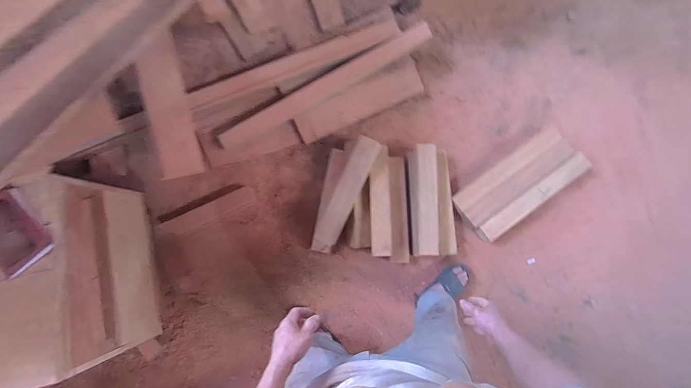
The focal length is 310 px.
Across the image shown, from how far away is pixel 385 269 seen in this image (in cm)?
132.9

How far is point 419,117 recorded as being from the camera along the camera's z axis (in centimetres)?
140.6

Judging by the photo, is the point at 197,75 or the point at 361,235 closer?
the point at 361,235

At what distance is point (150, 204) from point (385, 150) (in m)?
1.052

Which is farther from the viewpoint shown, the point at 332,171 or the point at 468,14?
the point at 468,14

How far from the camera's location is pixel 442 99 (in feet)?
4.690

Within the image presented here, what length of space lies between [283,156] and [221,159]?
11.08 inches

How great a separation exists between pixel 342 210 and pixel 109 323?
87.6cm

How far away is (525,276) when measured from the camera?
1.305 m

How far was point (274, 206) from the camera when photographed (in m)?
1.406

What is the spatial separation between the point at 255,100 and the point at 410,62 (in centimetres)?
71.0

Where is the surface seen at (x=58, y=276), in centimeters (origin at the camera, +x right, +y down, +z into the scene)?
(-82.1, 23.6, 87.9)

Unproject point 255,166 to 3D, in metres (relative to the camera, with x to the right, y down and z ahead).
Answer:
(-0.416, -0.125, 1.422)

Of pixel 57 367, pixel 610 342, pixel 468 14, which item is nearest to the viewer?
pixel 57 367

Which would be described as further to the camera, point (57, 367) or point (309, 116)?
point (309, 116)

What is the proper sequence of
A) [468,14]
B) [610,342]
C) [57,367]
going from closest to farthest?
[57,367] → [610,342] → [468,14]

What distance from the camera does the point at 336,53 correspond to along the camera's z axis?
1.344m

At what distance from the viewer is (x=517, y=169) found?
53.56 inches

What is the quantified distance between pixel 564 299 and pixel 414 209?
0.730m

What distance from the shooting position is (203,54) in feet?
4.716

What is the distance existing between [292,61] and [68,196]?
3.181 ft

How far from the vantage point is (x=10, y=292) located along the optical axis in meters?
0.850

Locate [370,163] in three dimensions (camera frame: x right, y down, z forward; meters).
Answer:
(0.104, -0.124, 1.248)
